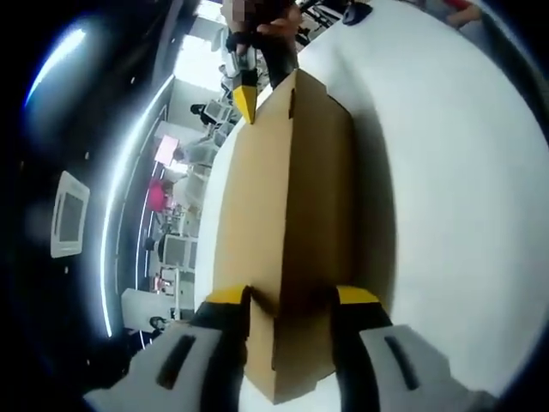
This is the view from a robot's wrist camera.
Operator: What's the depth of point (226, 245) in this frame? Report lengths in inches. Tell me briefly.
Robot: Point (226, 245) is at a depth of 7.0 in.
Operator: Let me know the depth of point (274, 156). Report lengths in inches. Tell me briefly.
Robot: From the lens, point (274, 156) is about 5.3 in away.
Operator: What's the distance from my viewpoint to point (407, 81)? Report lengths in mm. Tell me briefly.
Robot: In camera coordinates, point (407, 81) has a depth of 132 mm.
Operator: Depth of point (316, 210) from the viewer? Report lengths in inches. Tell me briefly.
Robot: The z-distance from the camera to point (316, 210) is 4.8 in.
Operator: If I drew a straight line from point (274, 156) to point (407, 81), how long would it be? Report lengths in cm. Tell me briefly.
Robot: Taking depth into account, point (274, 156) and point (407, 81) are 17.7 cm apart.
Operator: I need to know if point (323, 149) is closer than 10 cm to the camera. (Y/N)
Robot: N.
